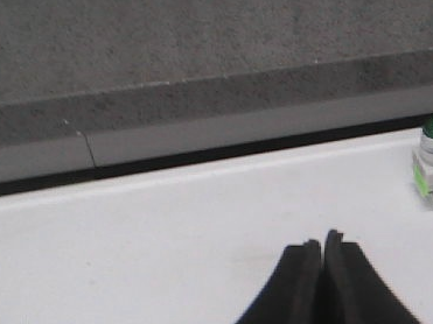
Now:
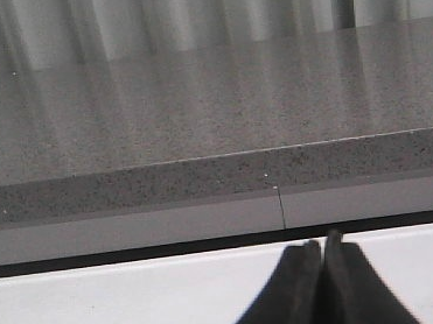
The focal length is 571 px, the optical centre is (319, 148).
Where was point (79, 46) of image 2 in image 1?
out of view
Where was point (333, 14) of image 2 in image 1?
out of view
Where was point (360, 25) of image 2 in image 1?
out of view
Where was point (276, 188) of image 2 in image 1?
[79, 133]
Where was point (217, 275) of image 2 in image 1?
[21, 229]
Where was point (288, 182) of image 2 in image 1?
[94, 127]
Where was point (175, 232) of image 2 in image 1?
out of view
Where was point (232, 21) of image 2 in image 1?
out of view
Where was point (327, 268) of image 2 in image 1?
on the gripper
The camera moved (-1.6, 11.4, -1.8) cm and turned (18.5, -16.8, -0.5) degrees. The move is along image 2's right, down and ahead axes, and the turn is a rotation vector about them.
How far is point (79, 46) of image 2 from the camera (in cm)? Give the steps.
Match in image 1: out of view, so can't triangulate
Estimated depth ~ 114.7 cm
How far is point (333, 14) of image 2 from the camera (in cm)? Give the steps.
Match in image 1: out of view, so can't triangulate
Estimated depth ~ 109.9 cm
